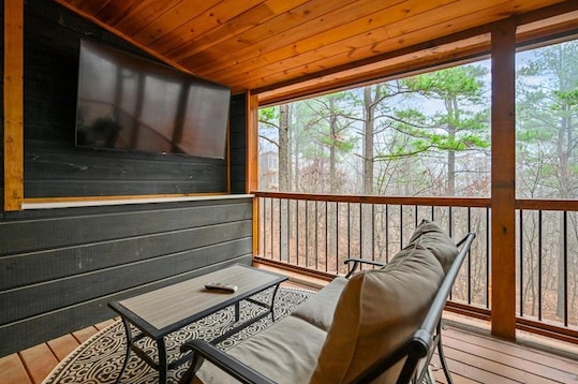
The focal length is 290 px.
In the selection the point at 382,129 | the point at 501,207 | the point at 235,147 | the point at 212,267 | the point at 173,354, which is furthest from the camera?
the point at 382,129

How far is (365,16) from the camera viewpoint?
6.82 ft

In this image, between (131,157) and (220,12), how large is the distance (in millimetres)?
1598

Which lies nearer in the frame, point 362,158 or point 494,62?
point 494,62

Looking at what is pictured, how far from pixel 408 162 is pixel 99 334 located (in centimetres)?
408

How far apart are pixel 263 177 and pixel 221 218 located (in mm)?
2016

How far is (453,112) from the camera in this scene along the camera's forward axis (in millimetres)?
3875

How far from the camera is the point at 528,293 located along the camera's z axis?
3993mm

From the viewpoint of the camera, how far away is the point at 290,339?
1.28 m

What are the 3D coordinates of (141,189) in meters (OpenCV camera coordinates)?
(-1.53, -0.03, 2.86)

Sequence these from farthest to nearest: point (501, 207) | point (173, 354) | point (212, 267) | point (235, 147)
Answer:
point (235, 147) > point (212, 267) > point (501, 207) > point (173, 354)

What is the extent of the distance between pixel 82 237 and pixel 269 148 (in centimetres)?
355

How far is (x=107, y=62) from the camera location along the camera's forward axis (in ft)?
7.24

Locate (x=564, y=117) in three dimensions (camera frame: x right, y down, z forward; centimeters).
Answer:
(263, -72, 287)

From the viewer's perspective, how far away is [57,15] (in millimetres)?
2225

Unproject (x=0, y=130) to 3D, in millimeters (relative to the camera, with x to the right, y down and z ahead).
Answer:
(-1802, -385, 1679)

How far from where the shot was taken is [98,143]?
2257 millimetres

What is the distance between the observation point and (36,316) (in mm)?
1854

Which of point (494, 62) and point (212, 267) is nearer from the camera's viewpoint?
point (494, 62)

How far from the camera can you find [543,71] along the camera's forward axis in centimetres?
297

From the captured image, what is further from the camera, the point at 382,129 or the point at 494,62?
the point at 382,129

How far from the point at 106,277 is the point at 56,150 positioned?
44.4 inches

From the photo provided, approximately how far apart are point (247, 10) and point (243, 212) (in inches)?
84.9
